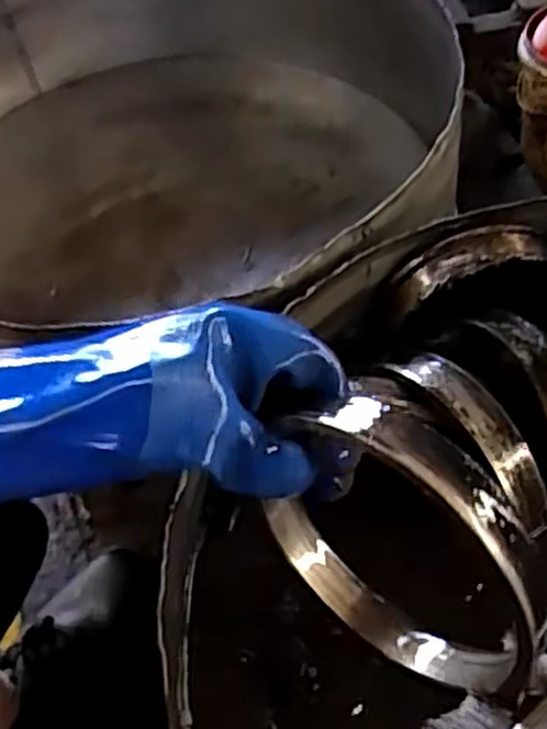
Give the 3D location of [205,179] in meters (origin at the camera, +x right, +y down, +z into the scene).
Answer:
(-0.078, -0.221, 0.995)

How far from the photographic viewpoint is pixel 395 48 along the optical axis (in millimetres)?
911

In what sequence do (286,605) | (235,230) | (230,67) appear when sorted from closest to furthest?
(286,605)
(235,230)
(230,67)

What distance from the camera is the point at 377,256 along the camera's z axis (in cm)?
59.3

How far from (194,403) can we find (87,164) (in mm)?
736

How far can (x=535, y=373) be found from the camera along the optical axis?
1.743ft

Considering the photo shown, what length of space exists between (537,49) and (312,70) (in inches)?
10.96

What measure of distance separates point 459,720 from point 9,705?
444 mm

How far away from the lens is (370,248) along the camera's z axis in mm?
589

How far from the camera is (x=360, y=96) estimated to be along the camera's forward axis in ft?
3.215

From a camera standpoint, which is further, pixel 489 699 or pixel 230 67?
pixel 230 67

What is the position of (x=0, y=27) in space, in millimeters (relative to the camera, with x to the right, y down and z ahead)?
(-303, -380, 967)

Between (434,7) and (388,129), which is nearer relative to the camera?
(434,7)

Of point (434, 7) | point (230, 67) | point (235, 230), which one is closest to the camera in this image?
point (434, 7)

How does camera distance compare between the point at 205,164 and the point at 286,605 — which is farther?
the point at 205,164

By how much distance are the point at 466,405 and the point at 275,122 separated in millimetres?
593

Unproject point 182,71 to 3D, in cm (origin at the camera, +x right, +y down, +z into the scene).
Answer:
(-11.1, -37.0, 105.5)

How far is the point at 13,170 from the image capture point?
3.474 feet

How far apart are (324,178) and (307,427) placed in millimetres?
589

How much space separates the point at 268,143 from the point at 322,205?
127 millimetres

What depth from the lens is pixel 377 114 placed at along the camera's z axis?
95.7 cm

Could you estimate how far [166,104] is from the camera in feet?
3.401

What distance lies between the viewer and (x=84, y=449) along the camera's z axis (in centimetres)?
38.9
